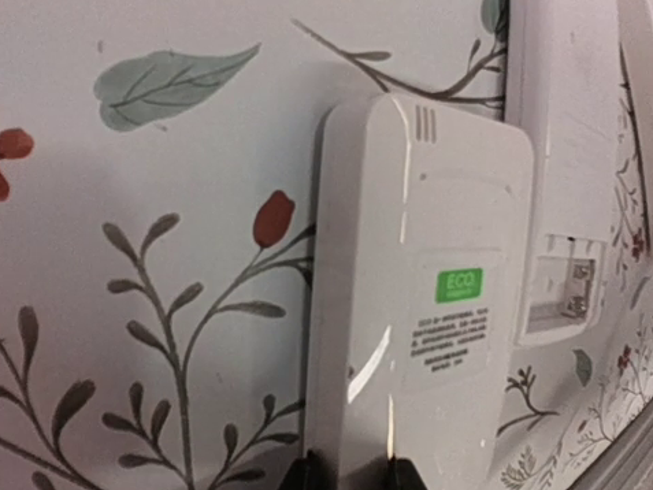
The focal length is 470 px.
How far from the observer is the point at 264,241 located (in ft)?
0.295

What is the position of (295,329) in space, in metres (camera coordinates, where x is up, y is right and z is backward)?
(-0.017, -0.007, -0.096)

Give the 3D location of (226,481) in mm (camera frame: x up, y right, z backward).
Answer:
(-51, -22, -91)

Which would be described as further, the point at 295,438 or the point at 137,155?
the point at 295,438

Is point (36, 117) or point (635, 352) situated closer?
point (36, 117)

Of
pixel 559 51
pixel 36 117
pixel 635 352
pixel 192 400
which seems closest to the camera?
pixel 36 117

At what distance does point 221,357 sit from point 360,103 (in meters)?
0.055

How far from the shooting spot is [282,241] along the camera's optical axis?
92 mm

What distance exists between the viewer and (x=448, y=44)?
11.0 centimetres

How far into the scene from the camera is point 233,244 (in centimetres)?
8.6

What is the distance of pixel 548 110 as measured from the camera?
0.361ft

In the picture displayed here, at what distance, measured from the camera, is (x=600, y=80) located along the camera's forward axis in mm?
125

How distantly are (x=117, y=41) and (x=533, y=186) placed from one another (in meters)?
0.102

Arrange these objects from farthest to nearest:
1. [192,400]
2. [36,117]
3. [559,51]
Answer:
[559,51], [192,400], [36,117]

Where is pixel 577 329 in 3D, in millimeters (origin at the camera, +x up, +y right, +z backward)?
(-29, 85, -141)

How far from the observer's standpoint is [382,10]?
9.8 centimetres

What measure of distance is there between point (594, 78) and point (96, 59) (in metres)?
0.135

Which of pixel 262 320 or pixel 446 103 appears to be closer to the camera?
pixel 262 320

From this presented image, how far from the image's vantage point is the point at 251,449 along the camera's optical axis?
93 mm

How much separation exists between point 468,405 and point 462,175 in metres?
0.055

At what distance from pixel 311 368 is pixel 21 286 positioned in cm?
5.6

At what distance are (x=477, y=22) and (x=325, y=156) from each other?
0.223 ft

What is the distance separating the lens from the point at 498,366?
0.109 m
